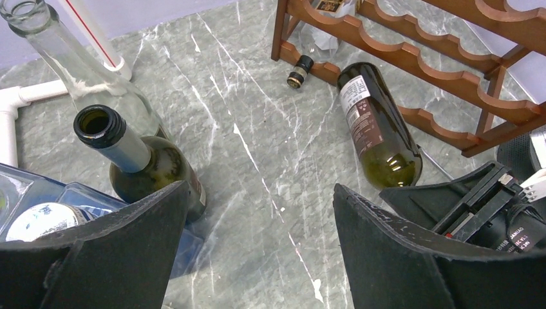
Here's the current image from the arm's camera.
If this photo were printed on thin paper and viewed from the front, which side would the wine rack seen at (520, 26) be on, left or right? Right.
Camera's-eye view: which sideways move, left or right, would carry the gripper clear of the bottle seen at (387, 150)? Left.
